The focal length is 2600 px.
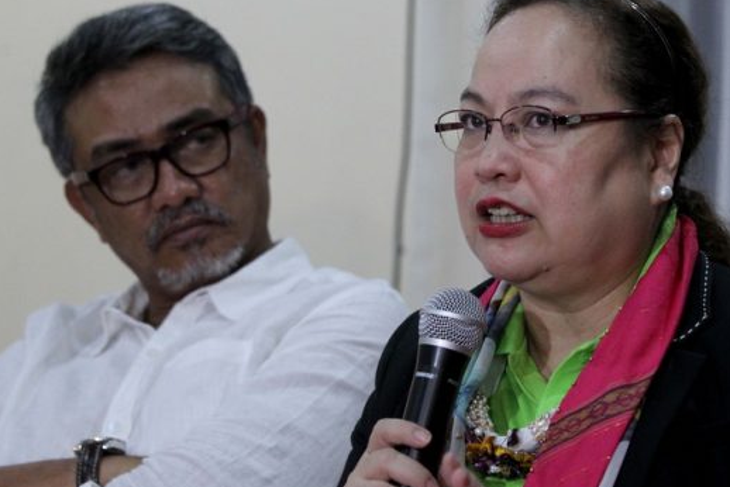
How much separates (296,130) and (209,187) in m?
1.35

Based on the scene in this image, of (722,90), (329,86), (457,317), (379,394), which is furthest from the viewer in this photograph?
(329,86)

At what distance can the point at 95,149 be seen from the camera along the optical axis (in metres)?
5.68

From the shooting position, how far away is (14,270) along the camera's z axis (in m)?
7.99

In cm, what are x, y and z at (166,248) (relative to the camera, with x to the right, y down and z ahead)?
(-42, 1, 558)

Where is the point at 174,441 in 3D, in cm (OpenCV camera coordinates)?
(-37, 38, 500)

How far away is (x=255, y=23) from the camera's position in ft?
23.1

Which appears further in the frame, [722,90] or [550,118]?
[722,90]

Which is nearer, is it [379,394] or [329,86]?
[379,394]

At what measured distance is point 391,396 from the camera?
13.1 feet

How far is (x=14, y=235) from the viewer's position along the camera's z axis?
7.97m

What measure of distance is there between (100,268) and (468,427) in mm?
4071

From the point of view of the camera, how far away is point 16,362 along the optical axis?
6.15m

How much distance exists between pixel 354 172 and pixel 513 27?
9.69 ft

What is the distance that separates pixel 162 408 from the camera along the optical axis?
5140 mm

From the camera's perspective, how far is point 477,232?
12.0 ft

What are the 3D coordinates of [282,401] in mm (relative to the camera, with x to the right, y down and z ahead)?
(-150, 288, 4727)

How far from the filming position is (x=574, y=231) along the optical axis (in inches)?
140

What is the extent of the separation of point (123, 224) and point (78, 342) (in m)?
0.42

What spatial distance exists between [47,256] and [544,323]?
4.18m

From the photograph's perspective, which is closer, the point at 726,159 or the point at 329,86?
the point at 726,159

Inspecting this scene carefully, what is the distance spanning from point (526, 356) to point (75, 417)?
1.85 meters

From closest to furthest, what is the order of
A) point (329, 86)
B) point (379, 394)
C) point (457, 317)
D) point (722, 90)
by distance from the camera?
point (457, 317) < point (379, 394) < point (722, 90) < point (329, 86)
